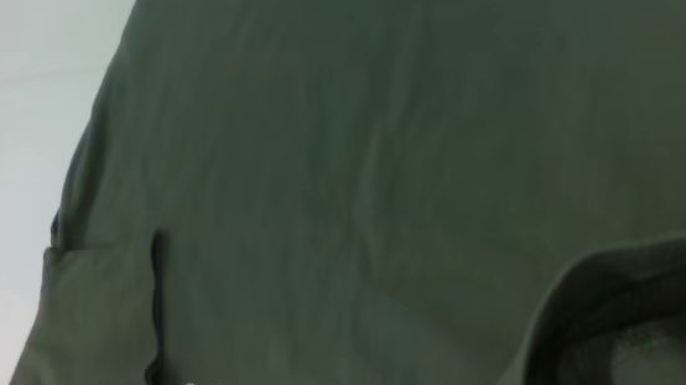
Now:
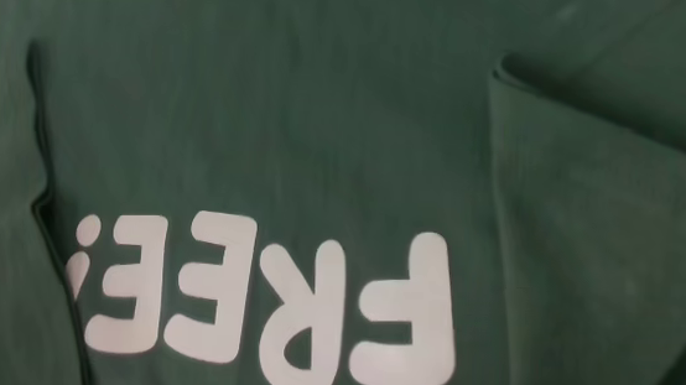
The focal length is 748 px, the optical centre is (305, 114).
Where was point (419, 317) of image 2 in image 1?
out of view
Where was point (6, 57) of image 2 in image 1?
[135, 241]
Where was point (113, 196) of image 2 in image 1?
[210, 371]
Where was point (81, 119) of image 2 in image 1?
[190, 301]
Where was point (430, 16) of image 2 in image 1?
[469, 253]
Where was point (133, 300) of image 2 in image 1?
out of view
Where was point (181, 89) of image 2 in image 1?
[271, 286]
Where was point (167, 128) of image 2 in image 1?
[258, 318]
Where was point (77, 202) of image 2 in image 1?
[180, 371]
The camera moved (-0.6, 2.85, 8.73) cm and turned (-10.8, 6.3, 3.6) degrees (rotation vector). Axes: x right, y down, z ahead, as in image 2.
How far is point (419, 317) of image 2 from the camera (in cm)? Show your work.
Match in image 1: out of view, so can't triangulate
Depth ≈ 23.2 cm
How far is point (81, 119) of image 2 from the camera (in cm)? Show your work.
Match in image 1: (190, 301)
Lens distortion: small
Without the rotation = (190, 301) rotated by (10.8, -6.3, -3.6) degrees = (116, 168)
Parallax in y = 168 − 119 = 49 px
Pixels from centre = 168 − 114 = 54 px
Depth = (focal length × move down − pixels from centre × move ahead) ÷ parallax = (748 × 2.85 − 54 × 8.73) ÷ 49 = (2131.8 − 471.42) ÷ 49 = 1660.38 ÷ 49 = 33.9 cm
